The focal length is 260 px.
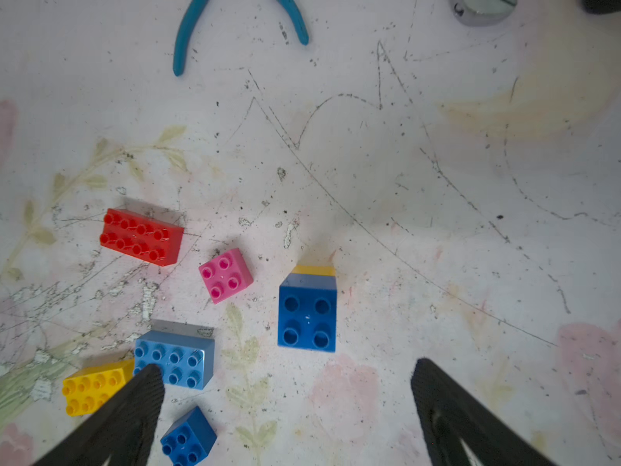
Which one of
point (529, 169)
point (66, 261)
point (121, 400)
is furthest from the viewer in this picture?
point (66, 261)

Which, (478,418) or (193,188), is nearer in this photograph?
(478,418)

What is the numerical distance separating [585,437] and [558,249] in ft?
0.414

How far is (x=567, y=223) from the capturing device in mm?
207

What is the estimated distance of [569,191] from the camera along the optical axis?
8.14 inches

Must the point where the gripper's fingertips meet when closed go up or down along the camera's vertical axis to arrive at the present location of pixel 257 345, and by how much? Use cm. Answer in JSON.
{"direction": "down", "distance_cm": 4.2}

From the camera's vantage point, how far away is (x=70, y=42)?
0.744ft

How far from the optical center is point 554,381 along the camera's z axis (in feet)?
0.691

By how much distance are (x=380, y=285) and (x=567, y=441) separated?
16.4 centimetres

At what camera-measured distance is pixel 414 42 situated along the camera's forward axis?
21.0 cm

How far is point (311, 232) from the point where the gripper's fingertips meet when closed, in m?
0.132

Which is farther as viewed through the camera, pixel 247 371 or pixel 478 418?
pixel 247 371

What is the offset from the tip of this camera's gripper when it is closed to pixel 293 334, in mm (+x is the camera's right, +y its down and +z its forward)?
(-1, 2, 47)

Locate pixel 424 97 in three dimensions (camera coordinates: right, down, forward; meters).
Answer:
(0.087, -0.098, 0.211)

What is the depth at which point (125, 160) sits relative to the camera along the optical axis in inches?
8.92

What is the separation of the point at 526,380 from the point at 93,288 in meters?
0.371

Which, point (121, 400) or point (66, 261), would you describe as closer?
point (121, 400)

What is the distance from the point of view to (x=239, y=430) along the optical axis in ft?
0.742

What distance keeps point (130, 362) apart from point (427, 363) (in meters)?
0.249

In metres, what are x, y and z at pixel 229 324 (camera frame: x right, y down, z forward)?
(-0.072, 0.075, 0.224)

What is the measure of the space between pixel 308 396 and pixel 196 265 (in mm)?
142

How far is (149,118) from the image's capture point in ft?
0.735

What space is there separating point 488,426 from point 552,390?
0.201 metres

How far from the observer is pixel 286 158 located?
0.218 meters

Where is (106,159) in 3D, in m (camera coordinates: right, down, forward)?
(-0.195, -0.066, 0.228)

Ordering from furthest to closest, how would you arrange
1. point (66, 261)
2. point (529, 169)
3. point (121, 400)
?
point (66, 261) > point (529, 169) > point (121, 400)

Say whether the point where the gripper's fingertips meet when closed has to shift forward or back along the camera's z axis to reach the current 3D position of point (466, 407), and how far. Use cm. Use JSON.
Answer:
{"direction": "back", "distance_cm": 1.9}
